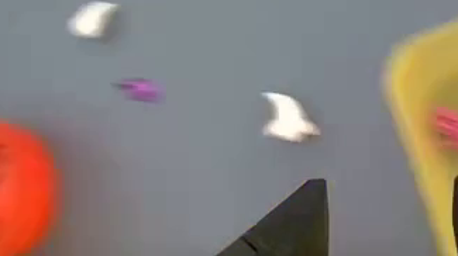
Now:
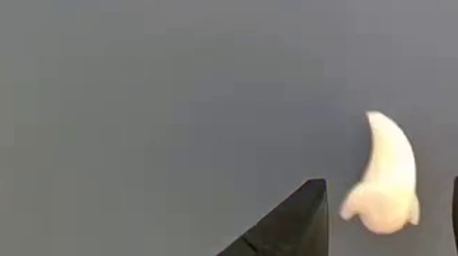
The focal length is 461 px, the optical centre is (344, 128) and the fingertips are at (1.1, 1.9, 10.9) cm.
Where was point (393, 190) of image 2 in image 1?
[291, 119]
